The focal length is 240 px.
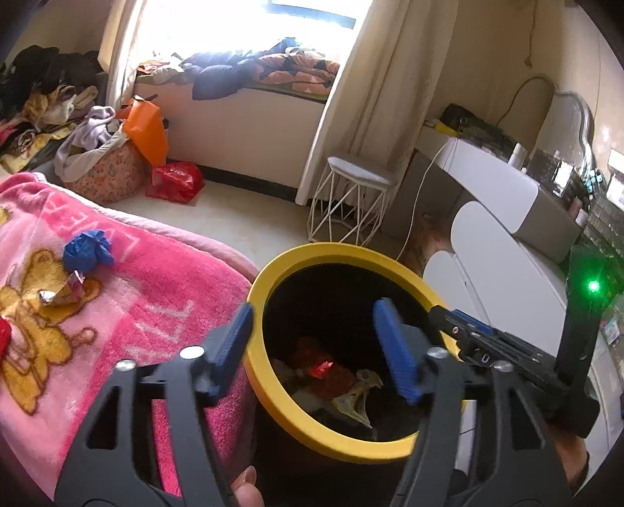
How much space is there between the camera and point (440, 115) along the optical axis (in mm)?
1041

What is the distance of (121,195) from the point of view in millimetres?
1021

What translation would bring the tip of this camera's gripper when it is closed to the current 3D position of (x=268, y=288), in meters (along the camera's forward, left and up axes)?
(0.100, 0.042, -0.004)

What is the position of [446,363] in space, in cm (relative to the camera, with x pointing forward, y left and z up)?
(6.3, -4.4, -3.8)

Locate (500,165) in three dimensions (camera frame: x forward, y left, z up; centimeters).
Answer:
(47.3, -51.2, 22.6)

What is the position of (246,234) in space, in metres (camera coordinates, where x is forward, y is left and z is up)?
(1.145, 0.322, 0.068)

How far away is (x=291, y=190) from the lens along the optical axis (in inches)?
57.31

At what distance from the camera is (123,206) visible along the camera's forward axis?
3.303 feet

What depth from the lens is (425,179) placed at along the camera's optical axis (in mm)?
1212

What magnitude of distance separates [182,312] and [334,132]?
3.494ft

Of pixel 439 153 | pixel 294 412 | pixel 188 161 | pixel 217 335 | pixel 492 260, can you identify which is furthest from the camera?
pixel 188 161

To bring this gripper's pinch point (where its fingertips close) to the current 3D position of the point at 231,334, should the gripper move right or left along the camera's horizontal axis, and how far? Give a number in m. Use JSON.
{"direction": "left", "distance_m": 0.031}

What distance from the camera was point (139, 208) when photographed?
104.0 cm

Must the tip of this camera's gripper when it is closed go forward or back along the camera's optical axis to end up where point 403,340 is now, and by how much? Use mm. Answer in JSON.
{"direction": "back", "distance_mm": 51}

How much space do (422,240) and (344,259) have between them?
0.881 m

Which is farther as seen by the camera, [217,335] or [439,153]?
[439,153]

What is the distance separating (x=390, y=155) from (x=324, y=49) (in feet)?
2.519

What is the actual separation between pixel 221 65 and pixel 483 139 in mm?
1435

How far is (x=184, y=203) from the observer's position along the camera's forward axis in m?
1.193

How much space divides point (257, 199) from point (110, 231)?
120.5 cm

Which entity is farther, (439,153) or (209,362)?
(439,153)

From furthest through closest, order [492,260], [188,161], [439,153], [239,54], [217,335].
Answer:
[188,161] → [239,54] → [439,153] → [492,260] → [217,335]

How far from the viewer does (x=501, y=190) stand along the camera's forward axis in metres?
0.467

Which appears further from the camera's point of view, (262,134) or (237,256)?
(262,134)

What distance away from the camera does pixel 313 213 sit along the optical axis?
1.169m

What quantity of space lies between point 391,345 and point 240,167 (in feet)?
4.895

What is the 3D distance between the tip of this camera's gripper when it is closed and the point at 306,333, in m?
0.278
